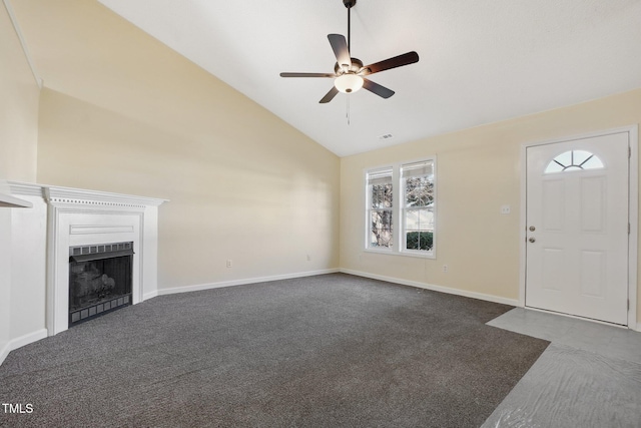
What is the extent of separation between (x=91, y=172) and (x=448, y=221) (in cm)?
509

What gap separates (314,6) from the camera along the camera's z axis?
10.0 feet

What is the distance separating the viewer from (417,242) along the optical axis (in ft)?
16.8

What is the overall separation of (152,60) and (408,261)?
16.8 ft

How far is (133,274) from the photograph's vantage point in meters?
3.77

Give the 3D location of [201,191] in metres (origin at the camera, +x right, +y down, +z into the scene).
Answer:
(-1.89, -0.35, 4.61)

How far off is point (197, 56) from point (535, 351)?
5.50m

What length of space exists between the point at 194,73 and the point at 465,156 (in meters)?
4.40

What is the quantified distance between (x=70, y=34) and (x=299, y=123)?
3.36 metres

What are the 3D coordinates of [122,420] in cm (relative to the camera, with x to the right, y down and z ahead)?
(-107, 112, 157)

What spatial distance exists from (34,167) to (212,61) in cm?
266

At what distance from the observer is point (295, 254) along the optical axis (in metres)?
5.70

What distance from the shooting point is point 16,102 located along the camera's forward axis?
2668 mm

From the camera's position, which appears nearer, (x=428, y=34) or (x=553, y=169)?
(x=428, y=34)

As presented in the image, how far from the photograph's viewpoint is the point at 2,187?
69.5 inches

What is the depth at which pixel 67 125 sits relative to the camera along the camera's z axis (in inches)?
139

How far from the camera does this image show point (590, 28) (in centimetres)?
254

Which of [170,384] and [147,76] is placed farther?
[147,76]

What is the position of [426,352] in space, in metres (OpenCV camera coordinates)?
(0.89, 1.17, 2.44)

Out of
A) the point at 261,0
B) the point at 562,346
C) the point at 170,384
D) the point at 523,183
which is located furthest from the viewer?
the point at 523,183

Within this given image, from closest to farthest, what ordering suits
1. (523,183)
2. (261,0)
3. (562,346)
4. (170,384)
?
(170,384) → (562,346) → (261,0) → (523,183)

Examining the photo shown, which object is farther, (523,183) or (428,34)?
(523,183)

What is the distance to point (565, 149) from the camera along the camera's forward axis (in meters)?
3.52
